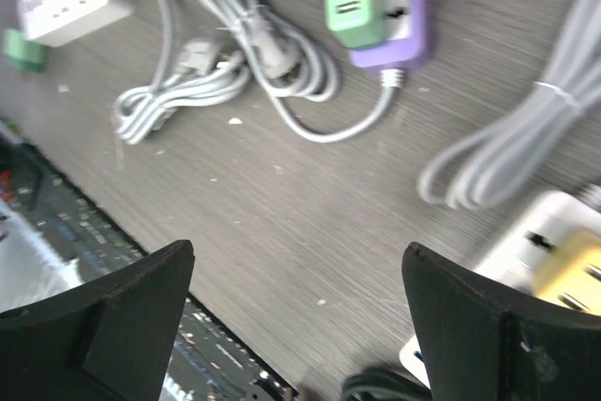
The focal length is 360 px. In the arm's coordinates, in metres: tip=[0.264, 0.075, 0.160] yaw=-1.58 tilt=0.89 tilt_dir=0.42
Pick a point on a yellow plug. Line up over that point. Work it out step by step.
Yellow plug: pixel (588, 279)
Spot straight below the gripper: (384, 212)
Gap right in the picture ~ 0.114 m
Gap up in the picture ~ -0.018 m
Picture right, in the arm's axes = (cos(yaw), sin(yaw)) = (cos(-1.58), sin(-1.58)) = (-0.009, -1.000)
Picture up, in the arm's axes = (-sin(yaw), cos(yaw)) = (1.000, -0.009)
Move = gap right * picture right + gap up * picture up = 0.114 * (-0.009, -1.000) + (-0.018) * (1.000, -0.009) = (-0.019, -0.114) m
Target = tip + move = (0.264, 0.075) + (-0.019, -0.114) = (0.245, -0.039) m
Distance to move = sqrt((-0.019)**2 + (-0.114)**2) = 0.116 m
Lined up to begin with (within 0.02 m)? 0.116 >= 0.02, so no
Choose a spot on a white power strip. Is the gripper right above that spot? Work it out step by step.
White power strip: pixel (57, 21)
Spot straight below the gripper: (384, 212)
Gap right in the picture ~ -0.361 m
Gap up in the picture ~ 0.199 m
Picture right, in the arm's axes = (cos(yaw), sin(yaw)) = (cos(-1.58), sin(-1.58)) = (-0.009, -1.000)
Picture up, in the arm's axes = (-sin(yaw), cos(yaw)) = (1.000, -0.009)
Move = gap right * picture right + gap up * picture up = -0.361 * (-0.009, -1.000) + 0.199 * (1.000, -0.009) = (0.202, 0.359) m
Target = tip + move = (0.264, 0.075) + (0.202, 0.359) = (0.466, 0.434) m
Distance to move = sqrt(0.202**2 + 0.359**2) = 0.412 m
Lined up (within 0.02 m)? 0.412 >= 0.02, so no
